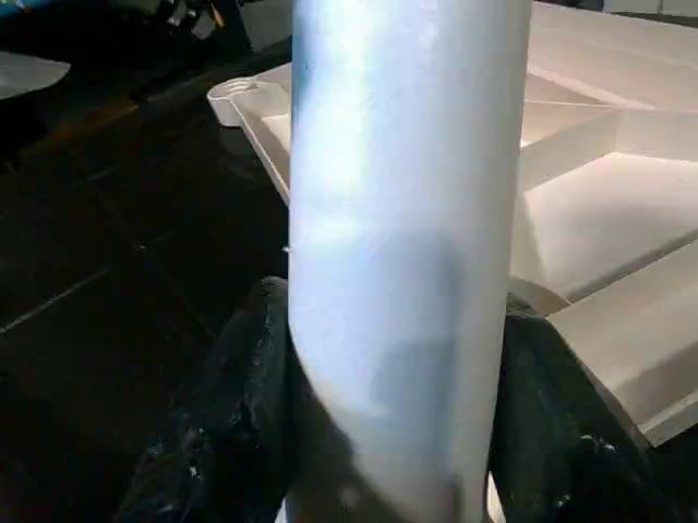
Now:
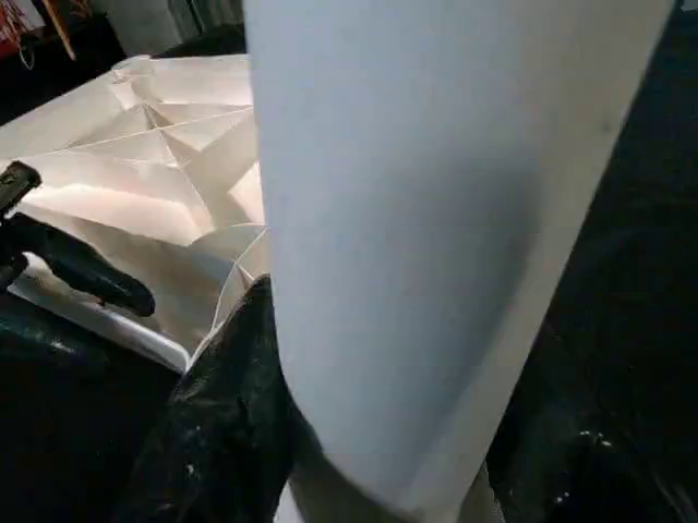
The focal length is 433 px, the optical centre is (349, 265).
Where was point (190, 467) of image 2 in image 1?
on the gripper
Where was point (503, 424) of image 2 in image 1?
on the gripper
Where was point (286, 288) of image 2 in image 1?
moved
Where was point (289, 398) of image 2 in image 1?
on the gripper
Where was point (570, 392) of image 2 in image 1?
on the gripper
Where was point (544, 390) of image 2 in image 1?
on the gripper
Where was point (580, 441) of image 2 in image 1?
on the gripper
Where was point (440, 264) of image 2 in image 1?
out of view
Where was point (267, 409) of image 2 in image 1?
on the gripper
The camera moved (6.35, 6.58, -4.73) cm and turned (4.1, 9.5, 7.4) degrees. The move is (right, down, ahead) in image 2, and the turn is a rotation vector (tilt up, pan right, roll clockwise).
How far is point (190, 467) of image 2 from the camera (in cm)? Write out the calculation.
In image 1: it moves with the camera, so can't triangulate
Depth by eye ≈ 5.2 cm
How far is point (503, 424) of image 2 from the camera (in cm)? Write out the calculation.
In image 1: it moves with the camera, so can't triangulate
Depth by eye ≈ 7.4 cm
